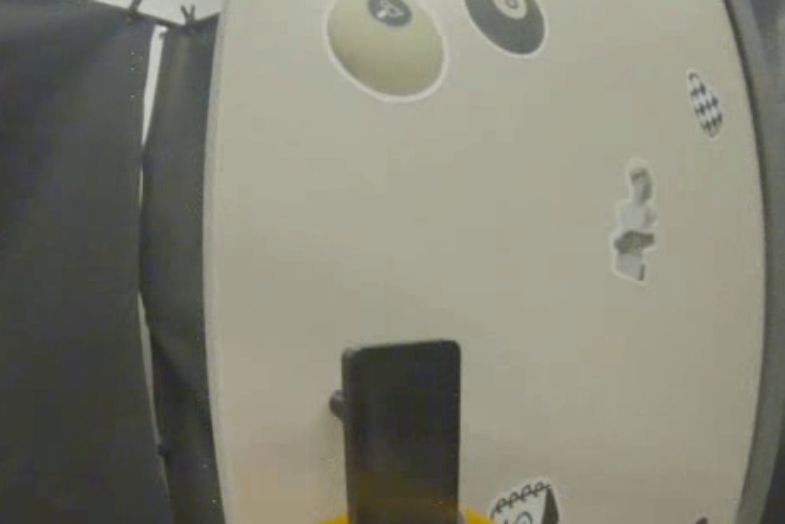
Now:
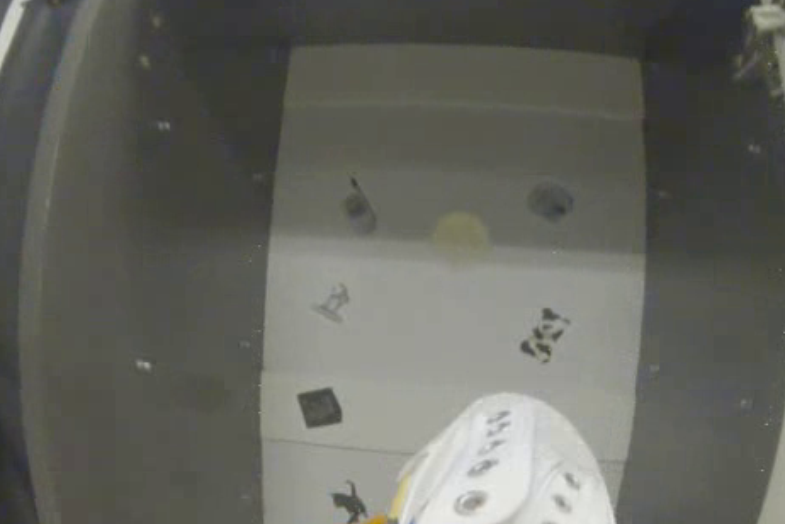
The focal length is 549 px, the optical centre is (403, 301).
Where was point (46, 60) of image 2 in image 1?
[197, 82]
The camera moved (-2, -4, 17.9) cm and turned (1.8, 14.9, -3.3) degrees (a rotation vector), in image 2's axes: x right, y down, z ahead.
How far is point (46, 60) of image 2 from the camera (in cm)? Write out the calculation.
Match in image 1: (197, 82)
Lens distortion: too large to triangulate
Depth by eye ≈ 77.4 cm
